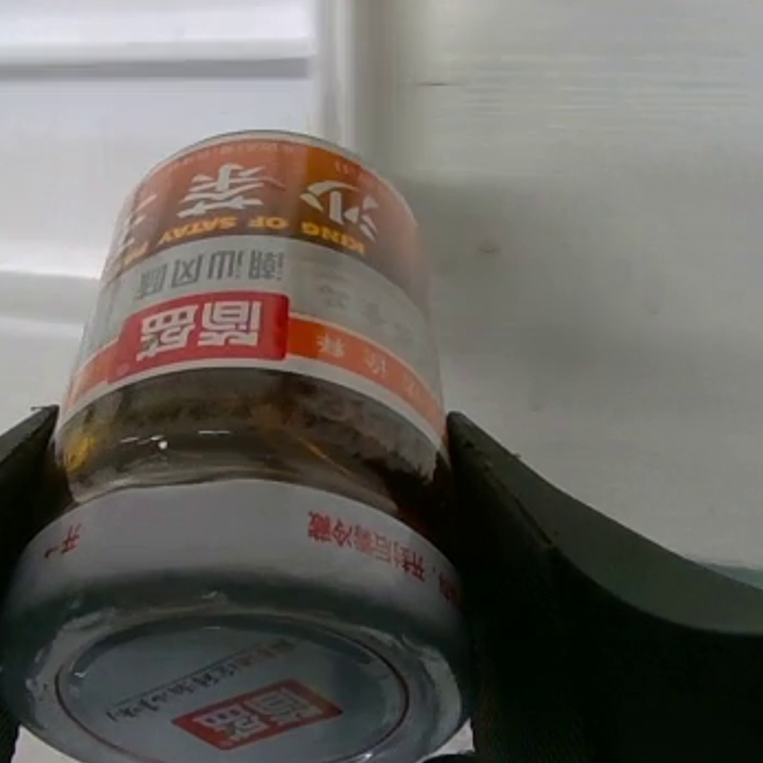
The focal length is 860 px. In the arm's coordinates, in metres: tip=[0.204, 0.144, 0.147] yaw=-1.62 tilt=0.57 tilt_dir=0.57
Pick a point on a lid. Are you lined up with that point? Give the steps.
Lid: pixel (229, 636)
Spot straight below the gripper: (254, 432)
Error right in the image ≈ 0.020 m (measured parallel to the ground, though from here the point appears left of the landing spot)
Error up in the image ≈ 0.011 m (measured parallel to the ground, though from here the point appears below the landing spot)
Image right, in the arm's axes = (cos(yaw), sin(yaw)) = (cos(-1.62), sin(-1.62)) = (-0.049, -0.999)
Image up, in the arm's axes = (-sin(yaw), cos(yaw)) = (0.999, -0.049)
Move = error right * image right + error up * image up = 0.020 * (-0.049, -0.999) + 0.011 * (0.999, -0.049) = (0.010, -0.021) m
Target = tip + move = (0.204, 0.144) + (0.010, -0.021) = (0.214, 0.123) m
Length of the move = sqrt(0.010^2 + (-0.021)^2) = 0.023 m
Lined up (within 0.02 m)? 0.023 >= 0.02, so no
